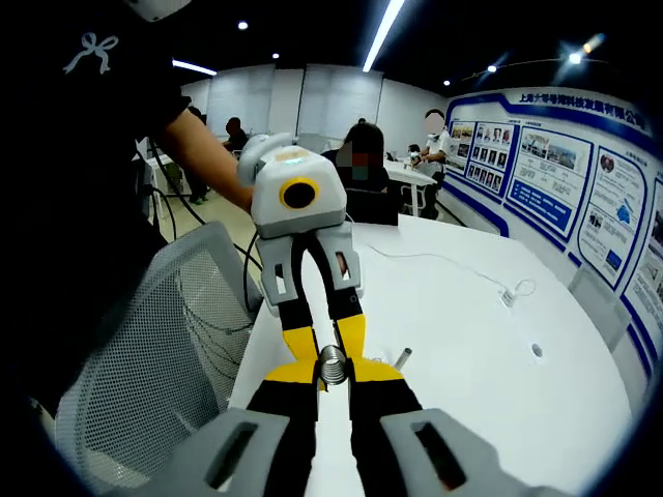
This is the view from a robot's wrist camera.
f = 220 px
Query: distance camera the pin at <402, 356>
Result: roughly 25.7cm
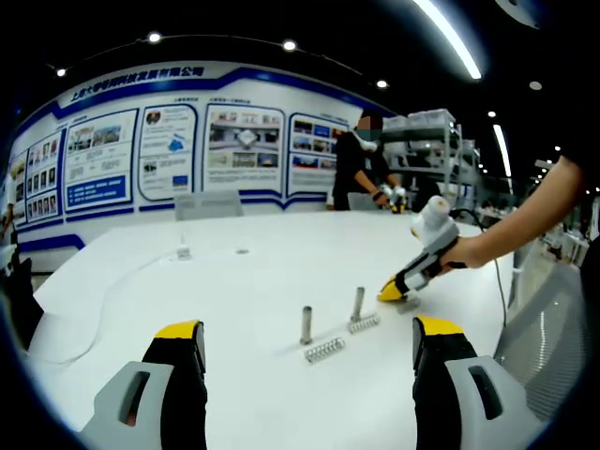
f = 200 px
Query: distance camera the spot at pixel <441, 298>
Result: roughly 31.8cm
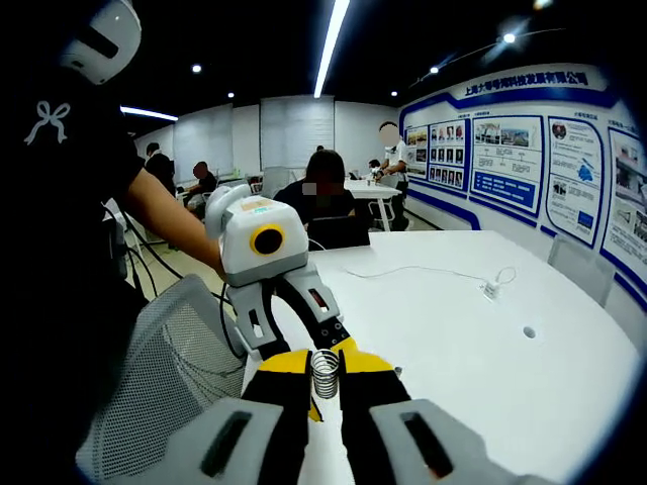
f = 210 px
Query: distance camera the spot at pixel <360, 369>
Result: roughly 8.2cm
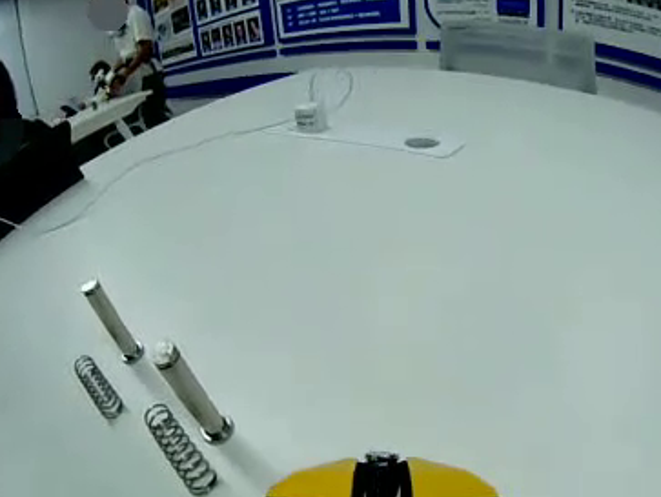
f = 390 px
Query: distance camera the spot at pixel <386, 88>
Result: roughly 75.6cm
